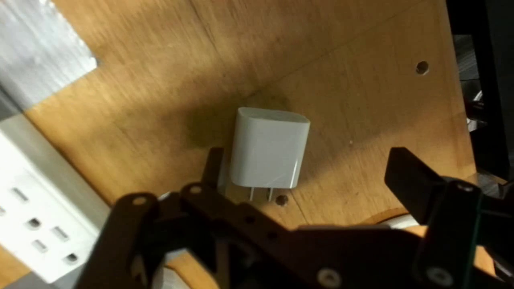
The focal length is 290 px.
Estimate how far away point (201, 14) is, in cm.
16.6
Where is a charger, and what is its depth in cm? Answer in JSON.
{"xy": [272, 131], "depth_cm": 16.0}
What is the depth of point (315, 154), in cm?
21.2
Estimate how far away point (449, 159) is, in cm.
23.7
